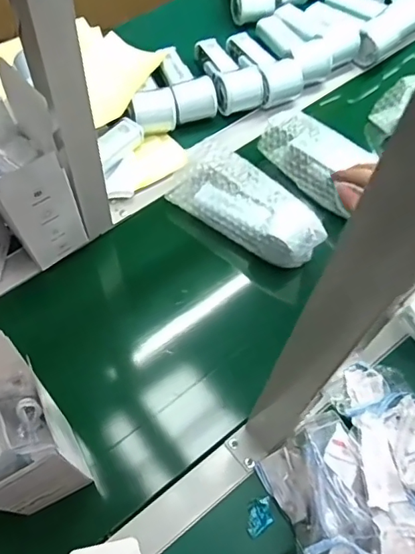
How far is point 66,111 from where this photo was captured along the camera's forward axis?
477mm

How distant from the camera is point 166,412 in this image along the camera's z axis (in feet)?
4.217

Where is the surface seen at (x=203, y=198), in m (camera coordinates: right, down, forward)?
(-0.006, -0.099, 0.645)

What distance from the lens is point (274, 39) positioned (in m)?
0.817

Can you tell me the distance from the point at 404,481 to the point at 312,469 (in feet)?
0.297

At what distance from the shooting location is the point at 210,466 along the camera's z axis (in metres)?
0.518

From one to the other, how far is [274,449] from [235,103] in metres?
0.490

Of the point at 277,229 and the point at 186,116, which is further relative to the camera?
the point at 186,116

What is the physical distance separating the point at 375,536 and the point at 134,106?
58.8cm

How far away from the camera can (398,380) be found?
0.564 m

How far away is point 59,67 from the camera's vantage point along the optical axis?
440 millimetres

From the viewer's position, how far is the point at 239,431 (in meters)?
0.526

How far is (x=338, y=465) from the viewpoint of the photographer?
0.472 meters

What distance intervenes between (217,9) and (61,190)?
57.0 cm

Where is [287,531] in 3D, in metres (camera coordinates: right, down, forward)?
(0.080, 0.255, 0.488)

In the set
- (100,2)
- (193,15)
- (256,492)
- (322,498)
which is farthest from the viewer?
(100,2)

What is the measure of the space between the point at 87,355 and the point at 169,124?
1.328 ft

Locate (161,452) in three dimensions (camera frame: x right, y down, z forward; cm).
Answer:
(-10.9, 42.0, 115.9)

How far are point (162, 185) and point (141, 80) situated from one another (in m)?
0.182

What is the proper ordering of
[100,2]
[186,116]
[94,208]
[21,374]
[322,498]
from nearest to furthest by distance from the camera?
[21,374], [322,498], [94,208], [186,116], [100,2]

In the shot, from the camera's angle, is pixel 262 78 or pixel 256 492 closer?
pixel 256 492

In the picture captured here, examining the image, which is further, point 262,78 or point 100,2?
point 100,2

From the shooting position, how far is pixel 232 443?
523mm
